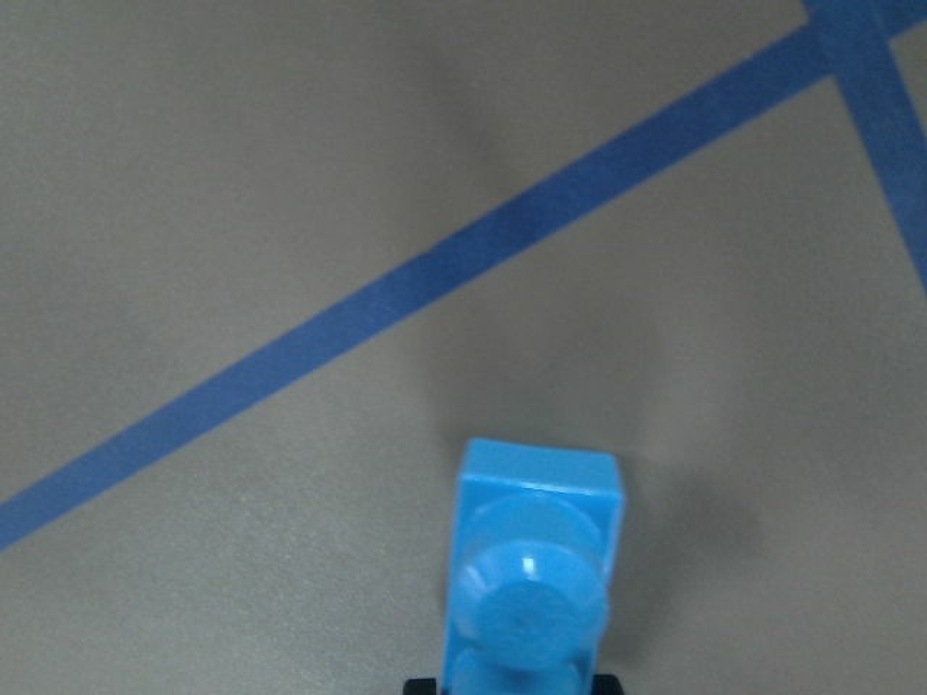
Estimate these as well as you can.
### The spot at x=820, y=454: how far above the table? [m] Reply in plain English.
The spot at x=820, y=454 is 0.000 m above the table.

